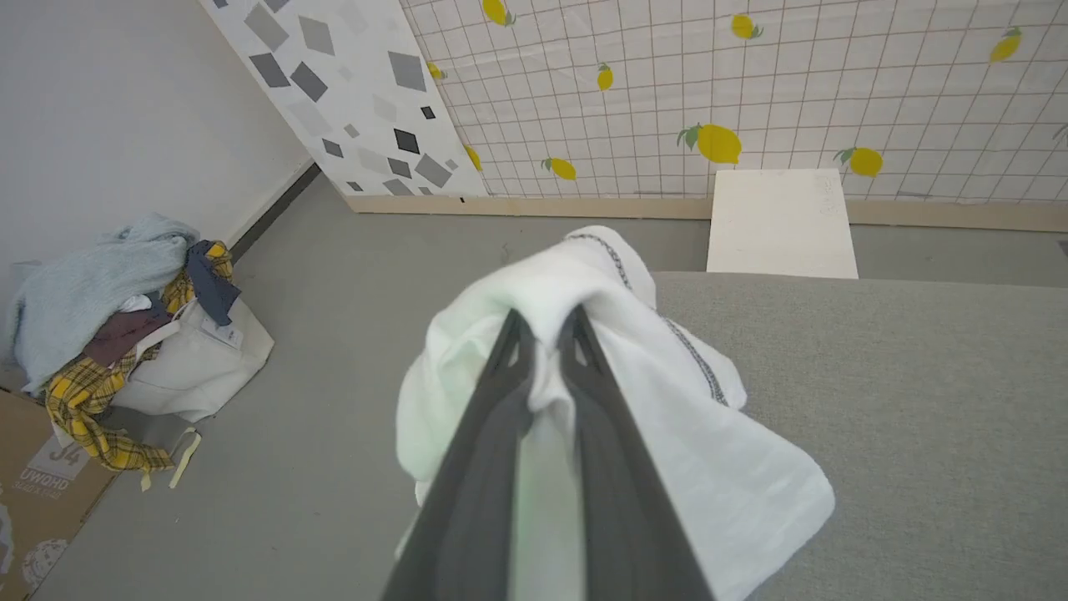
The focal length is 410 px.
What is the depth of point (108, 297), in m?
0.765
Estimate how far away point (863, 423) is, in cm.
29.5
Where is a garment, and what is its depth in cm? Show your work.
Pixel: (217, 293)
Edge pixels: (192, 247), (228, 311)
Span in the image = √((228 − 192)² + (311 − 247)²) = 73 px
True span ≈ 16.3 cm
Depth = focal length × true span / span in the image = 410 × 16.3 / 73 = 91.5 cm
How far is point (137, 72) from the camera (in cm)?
107.9
